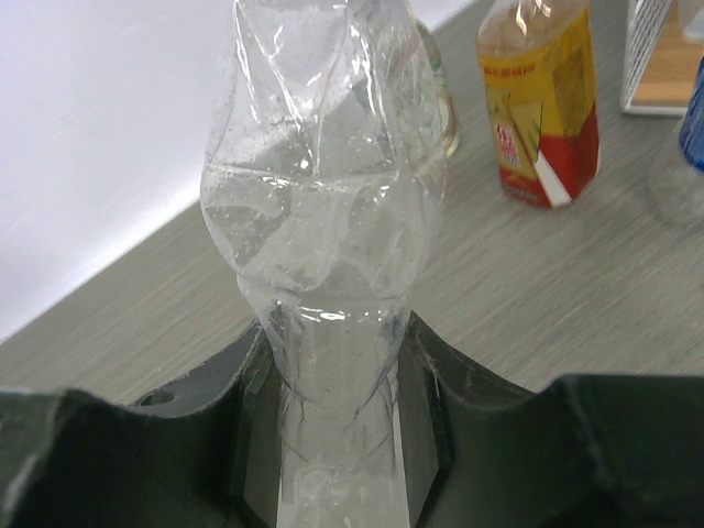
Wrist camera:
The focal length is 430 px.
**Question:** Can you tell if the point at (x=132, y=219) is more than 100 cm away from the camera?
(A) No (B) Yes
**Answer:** A

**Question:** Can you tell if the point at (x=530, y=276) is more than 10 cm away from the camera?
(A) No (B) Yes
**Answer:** B

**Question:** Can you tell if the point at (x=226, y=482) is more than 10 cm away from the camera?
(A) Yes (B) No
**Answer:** B

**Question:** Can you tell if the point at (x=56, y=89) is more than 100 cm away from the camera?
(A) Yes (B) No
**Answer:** B

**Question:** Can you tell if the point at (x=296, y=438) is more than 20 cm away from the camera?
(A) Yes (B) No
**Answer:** B

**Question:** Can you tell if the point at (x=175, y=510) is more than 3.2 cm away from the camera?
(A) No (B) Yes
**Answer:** B

